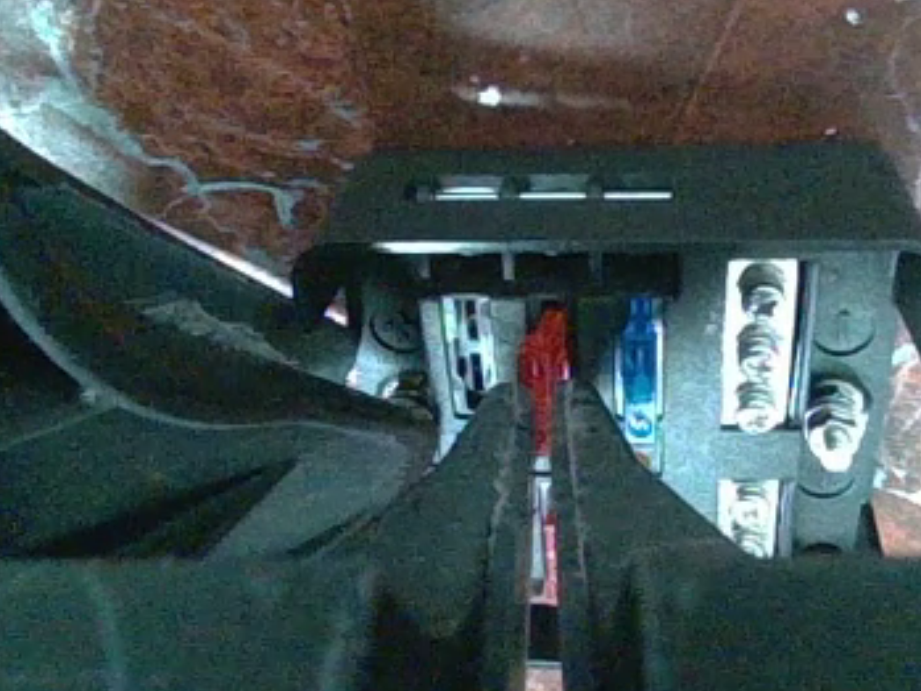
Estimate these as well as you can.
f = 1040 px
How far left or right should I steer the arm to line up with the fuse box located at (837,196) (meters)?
Just about 0.044 meters to the right.
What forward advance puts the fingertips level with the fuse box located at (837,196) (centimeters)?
Around 1.7 centimeters to go.
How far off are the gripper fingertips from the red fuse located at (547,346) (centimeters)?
That's about 0.9 centimeters.
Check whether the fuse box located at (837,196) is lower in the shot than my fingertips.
No.
